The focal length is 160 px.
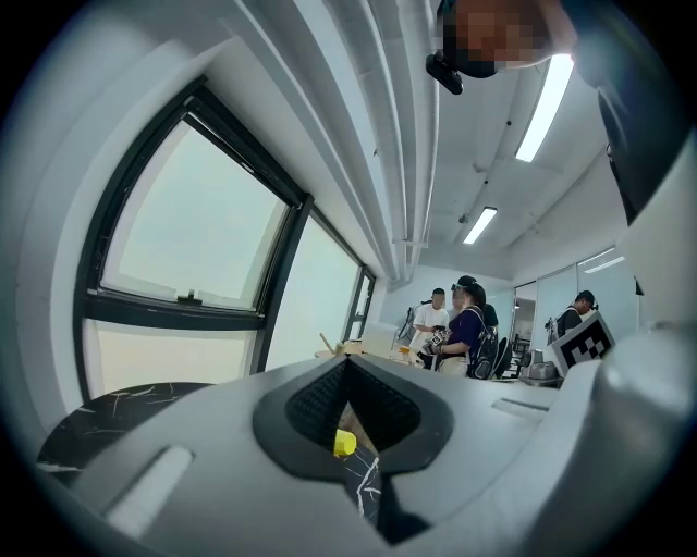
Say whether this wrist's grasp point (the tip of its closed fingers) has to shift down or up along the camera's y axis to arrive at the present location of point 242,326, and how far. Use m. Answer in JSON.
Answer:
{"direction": "down", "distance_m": 0.235}

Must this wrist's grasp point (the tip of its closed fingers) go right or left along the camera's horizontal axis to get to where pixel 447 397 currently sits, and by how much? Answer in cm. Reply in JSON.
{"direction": "right", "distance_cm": 3.4}

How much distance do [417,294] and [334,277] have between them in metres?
2.844

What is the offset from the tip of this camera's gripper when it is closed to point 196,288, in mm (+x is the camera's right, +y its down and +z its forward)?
(-708, 11, 494)

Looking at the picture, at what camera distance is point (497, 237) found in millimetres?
3188

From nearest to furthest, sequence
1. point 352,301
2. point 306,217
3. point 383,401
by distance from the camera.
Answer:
point 383,401 < point 306,217 < point 352,301

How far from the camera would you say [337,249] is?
185.1 centimetres

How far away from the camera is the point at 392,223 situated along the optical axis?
161.3 cm

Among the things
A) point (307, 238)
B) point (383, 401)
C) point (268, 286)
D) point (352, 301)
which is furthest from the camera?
point (352, 301)

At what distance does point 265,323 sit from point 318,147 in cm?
101.9

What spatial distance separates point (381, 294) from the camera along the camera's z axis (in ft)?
11.657

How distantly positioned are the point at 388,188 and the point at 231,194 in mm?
1014

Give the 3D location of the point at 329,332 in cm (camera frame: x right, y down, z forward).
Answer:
(-22.6, 73.7, 203.1)

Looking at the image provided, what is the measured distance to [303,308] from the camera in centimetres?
142.3

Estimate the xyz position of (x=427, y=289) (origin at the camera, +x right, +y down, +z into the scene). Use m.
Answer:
(2.051, 0.380, 3.930)

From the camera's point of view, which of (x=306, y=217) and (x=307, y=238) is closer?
(x=306, y=217)

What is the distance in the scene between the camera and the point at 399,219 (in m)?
1.513

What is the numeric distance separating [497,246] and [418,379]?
5.408 meters

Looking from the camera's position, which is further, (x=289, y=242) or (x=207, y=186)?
(x=289, y=242)

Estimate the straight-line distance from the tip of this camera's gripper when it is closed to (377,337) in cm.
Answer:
133.7

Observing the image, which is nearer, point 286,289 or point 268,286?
point 268,286

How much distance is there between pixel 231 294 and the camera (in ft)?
2.592

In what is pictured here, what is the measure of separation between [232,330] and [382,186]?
1393 mm

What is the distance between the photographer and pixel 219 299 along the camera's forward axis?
28.53 inches

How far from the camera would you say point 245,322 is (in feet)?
2.671

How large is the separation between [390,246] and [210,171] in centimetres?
211.7

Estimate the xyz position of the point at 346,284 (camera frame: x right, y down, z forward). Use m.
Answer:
(-0.003, 0.134, 2.319)
